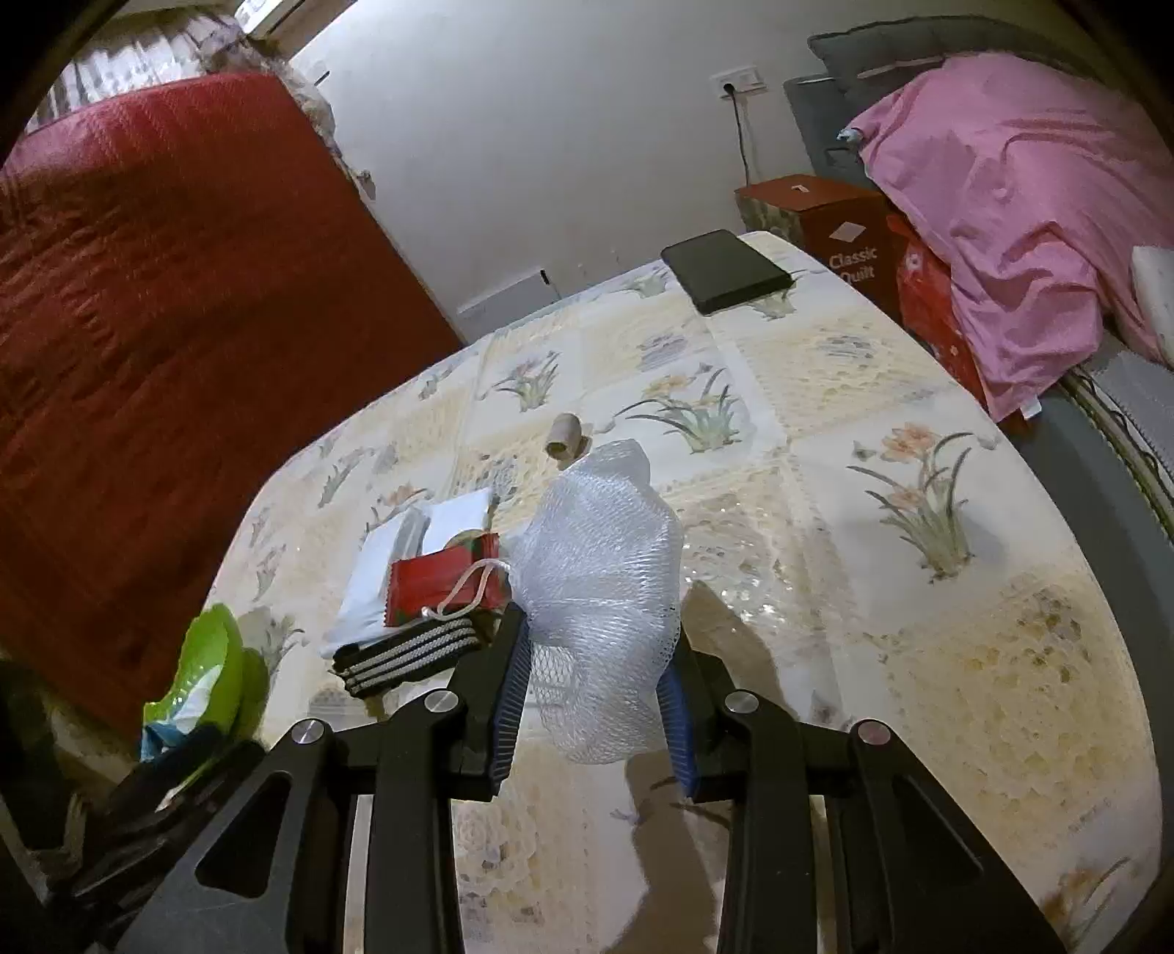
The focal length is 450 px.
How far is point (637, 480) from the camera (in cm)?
12.8
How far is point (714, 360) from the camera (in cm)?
26.3
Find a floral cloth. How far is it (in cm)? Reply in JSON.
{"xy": [878, 558], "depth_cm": 14.4}
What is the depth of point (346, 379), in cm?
108.6
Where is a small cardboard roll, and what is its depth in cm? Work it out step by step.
Pixel: (564, 439)
Opposite edges: (558, 460), (573, 414)
Size in the image = sqrt((573 - 558)**2 + (460 - 414)**2) = 48 px
Physical size ~ 2.7 cm
Distance from the camera = focal length * physical size / size in the image = 450 * 2.7 / 48 = 25.3 cm
